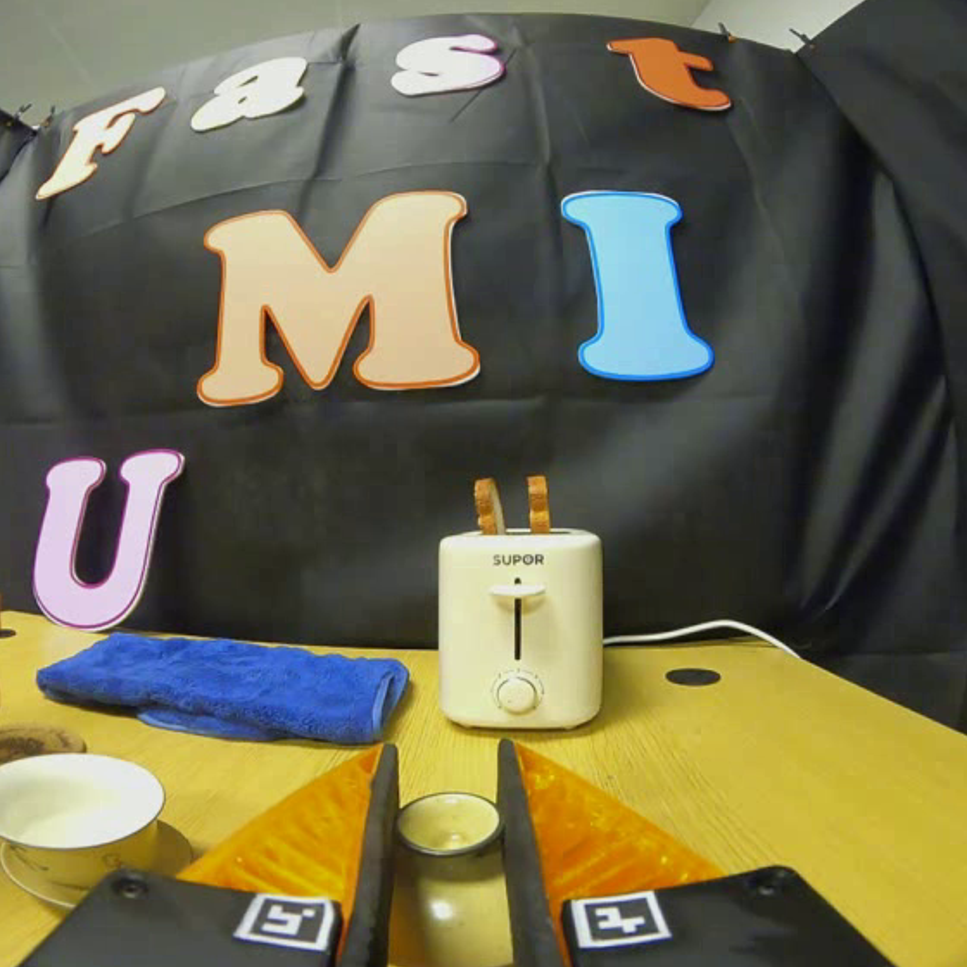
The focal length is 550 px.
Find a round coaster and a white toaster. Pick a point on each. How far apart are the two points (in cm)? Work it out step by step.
Round coaster: pixel (11, 743), depth ≈ 29.5 cm
White toaster: pixel (517, 579), depth ≈ 42.5 cm
Difference in the image plane ≈ 42.4 cm
Depth difference = 42.5 − 29.5 = 13.0 cm
Straight-line distance = √(difference in the image plane² + depth difference²) = √(42.4² + 13.0²) = 44.3 cm
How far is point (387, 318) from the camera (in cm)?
68.9
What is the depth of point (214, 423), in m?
0.749
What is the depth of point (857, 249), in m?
0.537
